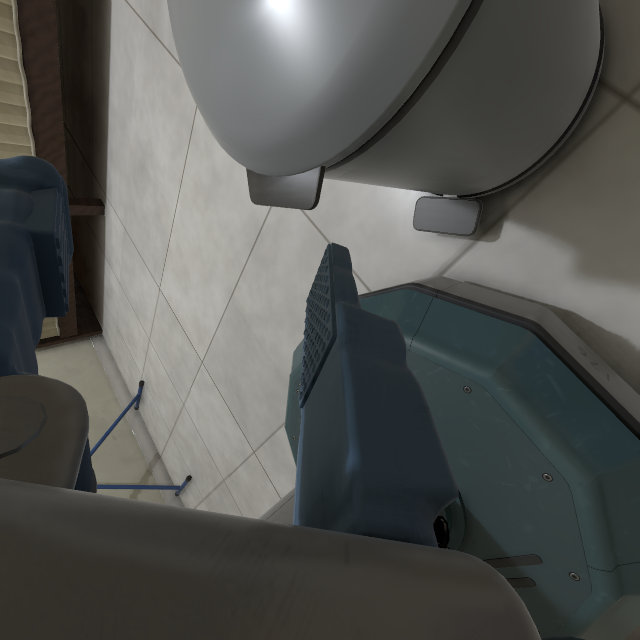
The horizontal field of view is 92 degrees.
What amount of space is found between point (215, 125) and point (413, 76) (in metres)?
0.144

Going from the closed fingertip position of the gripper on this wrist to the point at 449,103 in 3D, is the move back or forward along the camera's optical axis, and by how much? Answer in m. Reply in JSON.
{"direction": "forward", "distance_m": 0.035}

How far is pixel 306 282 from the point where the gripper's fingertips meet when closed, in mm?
586

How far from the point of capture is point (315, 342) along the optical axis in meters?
0.099

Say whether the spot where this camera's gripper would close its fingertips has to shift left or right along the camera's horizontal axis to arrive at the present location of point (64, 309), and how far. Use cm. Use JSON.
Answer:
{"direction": "left", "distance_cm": 7.3}

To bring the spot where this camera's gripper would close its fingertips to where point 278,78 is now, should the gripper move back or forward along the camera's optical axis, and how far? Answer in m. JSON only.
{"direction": "forward", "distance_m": 0.021}

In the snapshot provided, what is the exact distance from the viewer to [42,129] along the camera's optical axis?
1.179 metres

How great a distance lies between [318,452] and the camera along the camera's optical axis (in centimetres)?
6.8

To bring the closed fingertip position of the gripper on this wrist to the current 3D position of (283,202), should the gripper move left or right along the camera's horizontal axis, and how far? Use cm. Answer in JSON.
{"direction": "left", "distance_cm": 2.4}

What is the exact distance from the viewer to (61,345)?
83.92 inches

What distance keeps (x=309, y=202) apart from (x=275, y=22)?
8.7 centimetres

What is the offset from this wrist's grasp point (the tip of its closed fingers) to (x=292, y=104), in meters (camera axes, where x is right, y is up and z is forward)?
(-0.013, 0.094, 0.023)

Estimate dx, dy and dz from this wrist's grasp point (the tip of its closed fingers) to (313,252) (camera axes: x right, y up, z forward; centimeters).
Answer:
(-1.2, 12.9, 54.4)

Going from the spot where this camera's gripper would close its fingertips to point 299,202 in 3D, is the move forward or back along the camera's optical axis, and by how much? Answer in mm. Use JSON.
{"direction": "forward", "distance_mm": 63}

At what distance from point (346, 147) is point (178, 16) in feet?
0.522

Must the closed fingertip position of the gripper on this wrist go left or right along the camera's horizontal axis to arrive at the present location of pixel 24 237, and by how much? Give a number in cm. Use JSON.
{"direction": "left", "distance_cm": 6.8}

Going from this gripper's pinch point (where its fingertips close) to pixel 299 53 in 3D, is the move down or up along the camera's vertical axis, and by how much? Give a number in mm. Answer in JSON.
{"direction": "up", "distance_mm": 109}

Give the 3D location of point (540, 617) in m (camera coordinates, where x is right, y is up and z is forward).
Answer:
(0.233, -0.315, 0.325)

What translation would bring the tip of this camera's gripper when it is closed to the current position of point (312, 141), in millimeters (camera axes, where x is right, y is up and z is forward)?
(-2, 79, 32)

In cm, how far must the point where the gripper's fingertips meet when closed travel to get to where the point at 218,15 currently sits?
15.9
